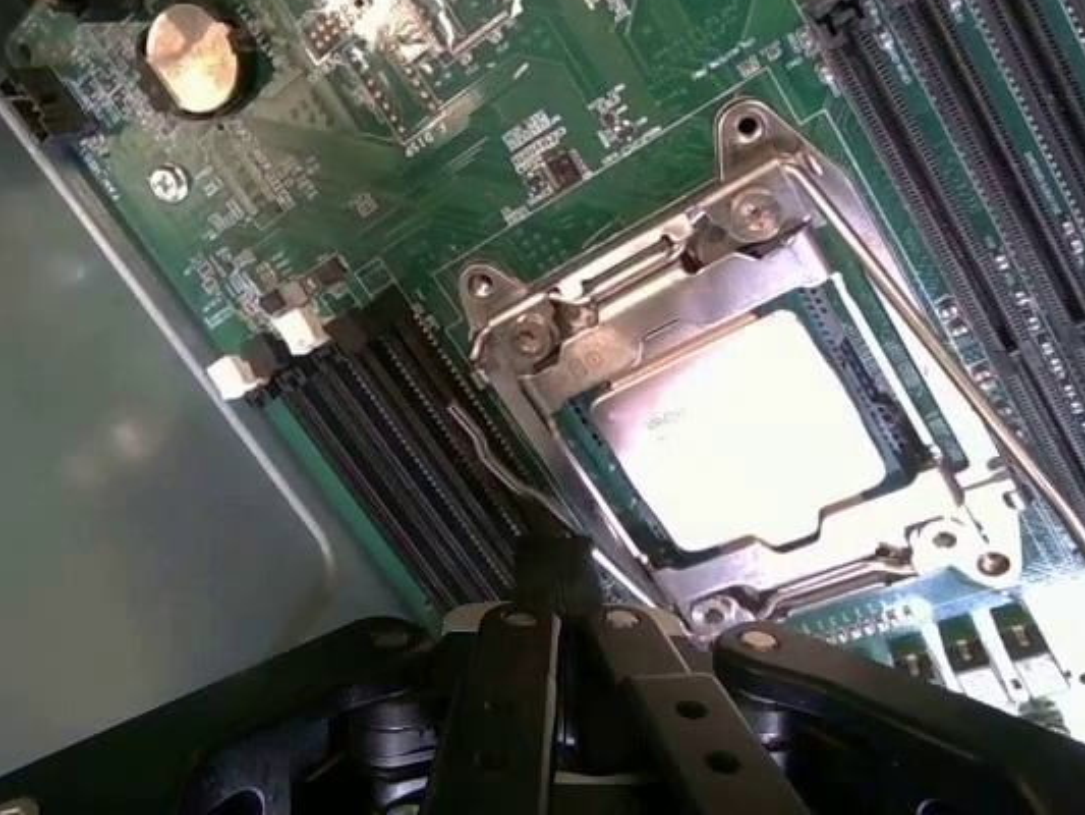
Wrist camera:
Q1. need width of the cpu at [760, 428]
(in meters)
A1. roughly 0.042 m

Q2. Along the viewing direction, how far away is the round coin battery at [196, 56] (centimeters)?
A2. roughly 15.0 cm

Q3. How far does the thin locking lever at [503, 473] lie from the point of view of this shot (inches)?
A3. roughly 6.7 in

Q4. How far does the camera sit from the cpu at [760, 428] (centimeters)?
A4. roughly 14.3 cm

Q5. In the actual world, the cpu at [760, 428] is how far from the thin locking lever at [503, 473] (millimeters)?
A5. roughly 54 mm

